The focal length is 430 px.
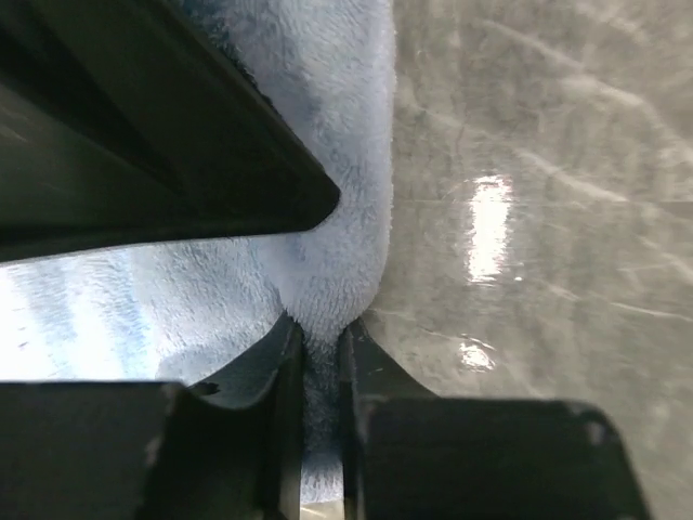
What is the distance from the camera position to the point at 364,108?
0.126 meters

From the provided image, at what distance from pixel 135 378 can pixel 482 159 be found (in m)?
0.155

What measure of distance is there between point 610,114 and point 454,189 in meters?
0.053

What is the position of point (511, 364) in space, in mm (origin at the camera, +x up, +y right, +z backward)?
(-39, 64, -161)

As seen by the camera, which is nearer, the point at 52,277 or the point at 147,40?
the point at 147,40

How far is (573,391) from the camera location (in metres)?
0.162

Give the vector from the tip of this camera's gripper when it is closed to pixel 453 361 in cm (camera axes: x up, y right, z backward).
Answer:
(-2.0, 4.7, -1.3)

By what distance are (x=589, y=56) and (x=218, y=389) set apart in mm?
140

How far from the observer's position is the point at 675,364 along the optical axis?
156 mm

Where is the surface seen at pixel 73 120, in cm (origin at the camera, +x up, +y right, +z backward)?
(2.1, -4.1, -6.3)

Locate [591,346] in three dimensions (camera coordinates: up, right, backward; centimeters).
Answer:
(-3.1, 9.2, -15.6)

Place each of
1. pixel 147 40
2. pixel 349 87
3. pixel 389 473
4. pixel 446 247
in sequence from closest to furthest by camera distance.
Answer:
1. pixel 389 473
2. pixel 147 40
3. pixel 349 87
4. pixel 446 247

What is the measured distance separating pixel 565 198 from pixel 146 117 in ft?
0.424

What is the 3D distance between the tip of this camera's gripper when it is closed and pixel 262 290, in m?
0.025

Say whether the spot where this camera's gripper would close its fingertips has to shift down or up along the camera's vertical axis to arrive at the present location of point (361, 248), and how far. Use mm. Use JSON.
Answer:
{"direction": "up", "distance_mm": 22}

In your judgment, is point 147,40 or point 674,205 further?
point 674,205

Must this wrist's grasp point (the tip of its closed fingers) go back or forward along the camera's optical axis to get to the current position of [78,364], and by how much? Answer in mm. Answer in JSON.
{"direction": "forward", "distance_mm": 22}

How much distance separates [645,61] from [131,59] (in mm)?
143

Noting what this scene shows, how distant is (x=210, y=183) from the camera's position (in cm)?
7.8

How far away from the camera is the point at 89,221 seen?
7.4 centimetres

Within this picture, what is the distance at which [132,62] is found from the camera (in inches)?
2.48

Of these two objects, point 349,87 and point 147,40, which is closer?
point 147,40

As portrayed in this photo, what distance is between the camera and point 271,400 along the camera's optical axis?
0.228 ft

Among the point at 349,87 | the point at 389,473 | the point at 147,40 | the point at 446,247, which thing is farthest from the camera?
the point at 446,247

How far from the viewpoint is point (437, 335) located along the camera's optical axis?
160 mm

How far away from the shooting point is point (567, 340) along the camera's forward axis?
156 millimetres

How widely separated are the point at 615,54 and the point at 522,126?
33mm
